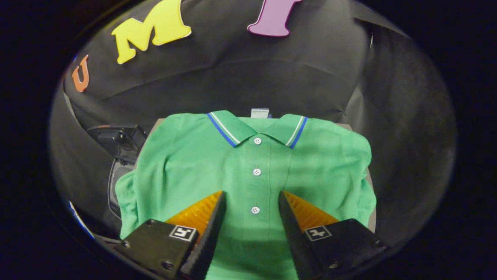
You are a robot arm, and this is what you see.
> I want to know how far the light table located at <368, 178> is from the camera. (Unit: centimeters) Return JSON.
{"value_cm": 11.0}
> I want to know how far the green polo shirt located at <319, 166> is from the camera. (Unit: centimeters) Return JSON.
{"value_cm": 13.5}
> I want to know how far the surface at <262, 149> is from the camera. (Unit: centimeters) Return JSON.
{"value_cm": 15.3}
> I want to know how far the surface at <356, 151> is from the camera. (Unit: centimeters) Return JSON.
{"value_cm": 13.7}
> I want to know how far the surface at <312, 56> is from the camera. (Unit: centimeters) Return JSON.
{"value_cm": 34.9}
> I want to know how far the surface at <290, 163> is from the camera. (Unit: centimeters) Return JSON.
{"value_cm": 14.0}
